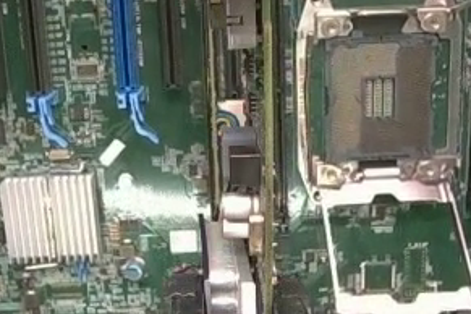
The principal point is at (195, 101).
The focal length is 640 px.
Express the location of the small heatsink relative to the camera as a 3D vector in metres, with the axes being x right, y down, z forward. [-0.070, 0.055, 0.305]
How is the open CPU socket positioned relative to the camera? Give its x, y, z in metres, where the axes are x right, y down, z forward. [0.085, -0.003, 0.297]
